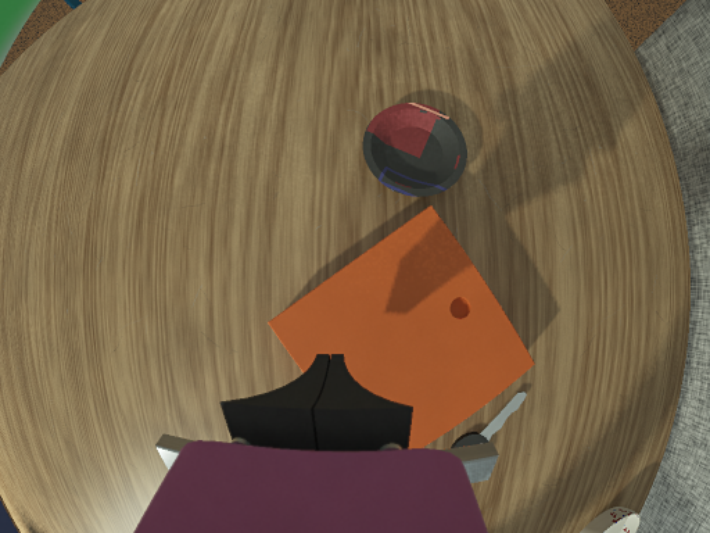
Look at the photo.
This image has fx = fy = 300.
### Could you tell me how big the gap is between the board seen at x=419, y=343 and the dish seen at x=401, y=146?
0.2 inches

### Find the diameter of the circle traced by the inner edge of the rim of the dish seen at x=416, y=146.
1.8 inches

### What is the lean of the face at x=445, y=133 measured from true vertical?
50 degrees

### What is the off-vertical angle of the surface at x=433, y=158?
89 degrees

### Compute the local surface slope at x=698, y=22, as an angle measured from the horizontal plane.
90 degrees

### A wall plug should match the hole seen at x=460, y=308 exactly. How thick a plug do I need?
0.4 inches

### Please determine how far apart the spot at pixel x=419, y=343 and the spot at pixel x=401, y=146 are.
3.8 inches

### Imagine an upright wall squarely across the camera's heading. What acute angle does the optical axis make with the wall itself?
4 degrees

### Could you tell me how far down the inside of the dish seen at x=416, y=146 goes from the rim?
0.3 inches

